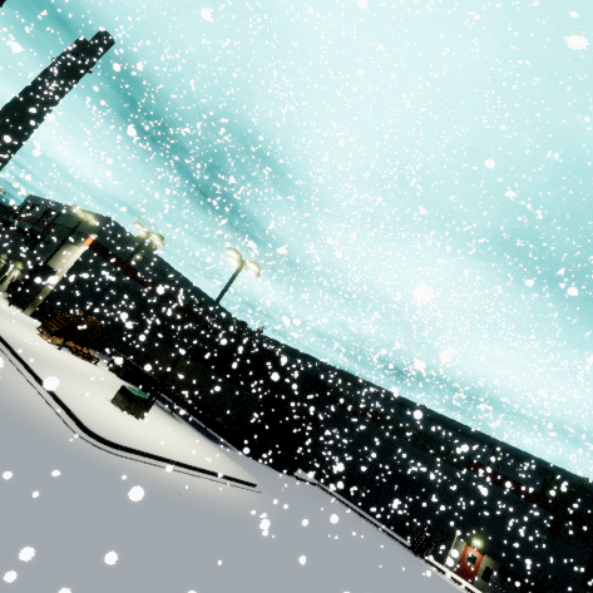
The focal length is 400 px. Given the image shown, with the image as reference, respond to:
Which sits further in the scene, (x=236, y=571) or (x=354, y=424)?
(x=354, y=424)

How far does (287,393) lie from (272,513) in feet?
56.6

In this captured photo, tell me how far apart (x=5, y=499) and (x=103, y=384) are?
690 inches

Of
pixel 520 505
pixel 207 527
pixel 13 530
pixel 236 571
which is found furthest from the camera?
pixel 520 505

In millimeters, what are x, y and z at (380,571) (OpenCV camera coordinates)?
(4199, 13618, 18997)

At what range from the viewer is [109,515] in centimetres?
1002

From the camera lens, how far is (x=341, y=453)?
1533 inches

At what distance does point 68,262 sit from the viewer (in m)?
38.2

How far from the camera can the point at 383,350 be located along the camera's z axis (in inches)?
430

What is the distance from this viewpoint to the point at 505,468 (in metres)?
31.2

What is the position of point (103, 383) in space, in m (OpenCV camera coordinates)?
(-11.57, 5.38, 25.39)

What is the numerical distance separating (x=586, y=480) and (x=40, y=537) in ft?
114

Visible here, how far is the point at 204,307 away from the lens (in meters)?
48.9

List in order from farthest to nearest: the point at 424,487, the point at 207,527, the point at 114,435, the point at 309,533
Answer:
the point at 424,487, the point at 309,533, the point at 114,435, the point at 207,527

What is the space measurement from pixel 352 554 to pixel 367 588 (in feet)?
13.3

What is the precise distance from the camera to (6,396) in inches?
568

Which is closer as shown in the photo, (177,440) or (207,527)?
(207,527)

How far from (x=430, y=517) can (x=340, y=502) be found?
768 centimetres

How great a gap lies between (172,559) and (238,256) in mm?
15298

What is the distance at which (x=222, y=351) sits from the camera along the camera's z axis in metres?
38.8

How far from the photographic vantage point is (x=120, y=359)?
8.14 m

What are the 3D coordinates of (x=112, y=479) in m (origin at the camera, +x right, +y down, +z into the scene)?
(-5.40, 5.50, 12.29)

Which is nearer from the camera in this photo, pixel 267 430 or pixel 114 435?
pixel 114 435
